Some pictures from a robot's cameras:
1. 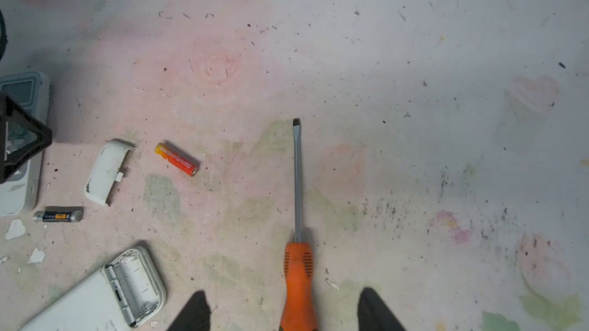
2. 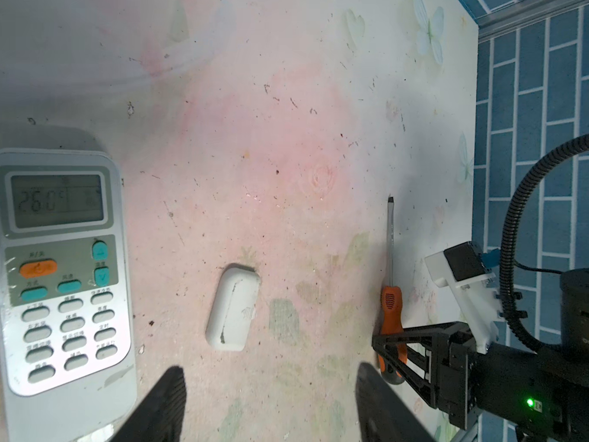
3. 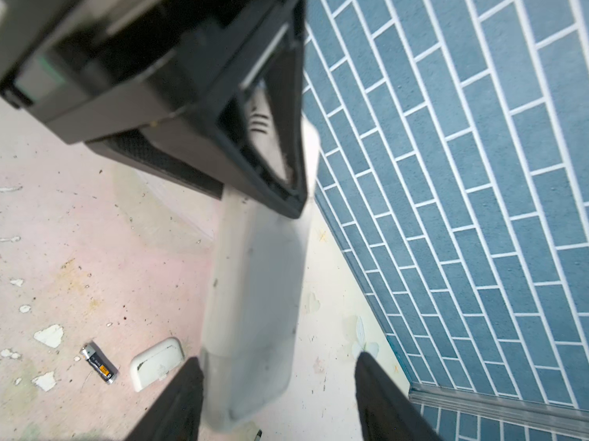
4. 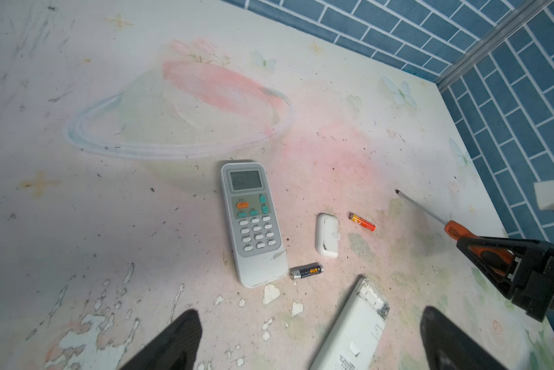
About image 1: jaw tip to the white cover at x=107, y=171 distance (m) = 0.24
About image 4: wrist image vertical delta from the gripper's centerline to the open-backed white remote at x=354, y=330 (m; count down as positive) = 0.17
